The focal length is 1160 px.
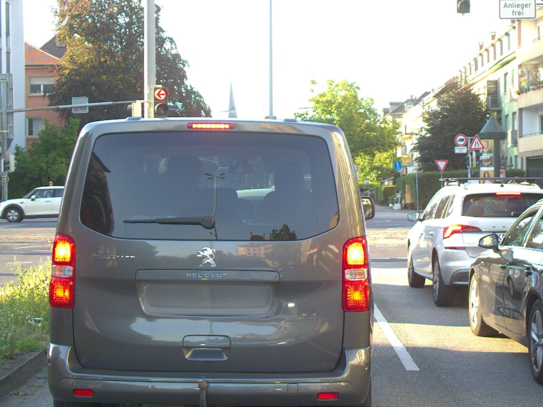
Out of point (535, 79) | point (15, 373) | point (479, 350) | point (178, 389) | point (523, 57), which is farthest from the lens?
point (523, 57)

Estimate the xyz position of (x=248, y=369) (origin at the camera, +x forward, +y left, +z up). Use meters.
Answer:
(6.26, 0.12, -0.89)

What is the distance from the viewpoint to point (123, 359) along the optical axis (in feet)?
20.8

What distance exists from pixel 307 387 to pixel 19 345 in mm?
3621

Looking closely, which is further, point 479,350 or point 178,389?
point 479,350

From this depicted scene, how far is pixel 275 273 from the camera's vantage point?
6.23 meters

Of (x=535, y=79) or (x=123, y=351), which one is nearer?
(x=123, y=351)

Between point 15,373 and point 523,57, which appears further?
point 523,57

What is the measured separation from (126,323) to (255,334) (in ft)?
2.30

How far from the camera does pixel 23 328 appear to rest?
34.7ft

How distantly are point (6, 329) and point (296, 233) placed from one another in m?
5.01

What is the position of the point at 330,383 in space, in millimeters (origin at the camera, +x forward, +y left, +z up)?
(6278, -319, -966)

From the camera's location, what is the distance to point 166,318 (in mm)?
6297

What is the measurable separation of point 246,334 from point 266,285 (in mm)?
282

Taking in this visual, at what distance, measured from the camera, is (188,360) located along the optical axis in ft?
20.5

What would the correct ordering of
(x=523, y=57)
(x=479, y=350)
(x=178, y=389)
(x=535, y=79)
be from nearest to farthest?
(x=178, y=389)
(x=479, y=350)
(x=535, y=79)
(x=523, y=57)

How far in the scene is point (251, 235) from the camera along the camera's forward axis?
20.8ft

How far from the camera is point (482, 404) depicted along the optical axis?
810 cm

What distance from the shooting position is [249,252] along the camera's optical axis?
6.23m

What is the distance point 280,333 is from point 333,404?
47 centimetres

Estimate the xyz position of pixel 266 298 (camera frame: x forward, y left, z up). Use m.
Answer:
(6.31, 0.03, -0.51)

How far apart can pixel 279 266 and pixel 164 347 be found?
0.76m

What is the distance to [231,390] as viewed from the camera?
244 inches
